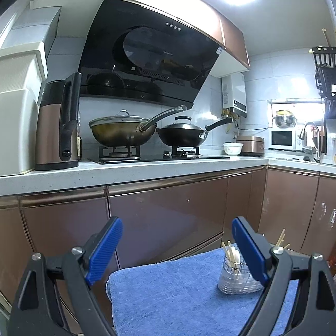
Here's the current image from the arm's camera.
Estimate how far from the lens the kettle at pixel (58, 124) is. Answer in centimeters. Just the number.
34.7
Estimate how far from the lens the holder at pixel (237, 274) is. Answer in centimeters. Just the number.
30.6
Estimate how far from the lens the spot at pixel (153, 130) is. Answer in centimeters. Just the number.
74.0
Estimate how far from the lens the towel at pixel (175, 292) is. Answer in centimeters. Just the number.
35.2
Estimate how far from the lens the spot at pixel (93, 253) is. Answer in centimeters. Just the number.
7.1
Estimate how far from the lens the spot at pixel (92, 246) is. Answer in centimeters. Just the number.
7.6
